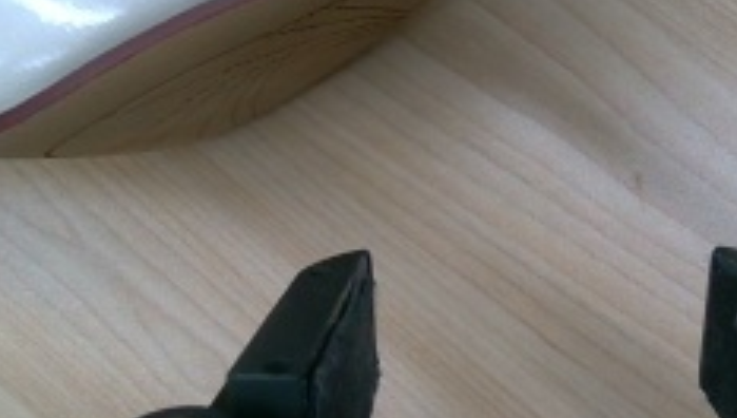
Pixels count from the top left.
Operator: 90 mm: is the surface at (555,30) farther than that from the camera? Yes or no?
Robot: Yes
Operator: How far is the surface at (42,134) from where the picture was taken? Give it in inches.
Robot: Close to 5.0 in.
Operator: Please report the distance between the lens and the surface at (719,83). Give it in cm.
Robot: Around 17.3 cm.
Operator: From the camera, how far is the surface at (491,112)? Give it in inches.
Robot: The depth is 7.1 in.
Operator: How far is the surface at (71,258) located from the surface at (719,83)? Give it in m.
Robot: Roughly 0.175 m.
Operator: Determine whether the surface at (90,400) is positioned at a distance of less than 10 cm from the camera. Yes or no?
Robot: No
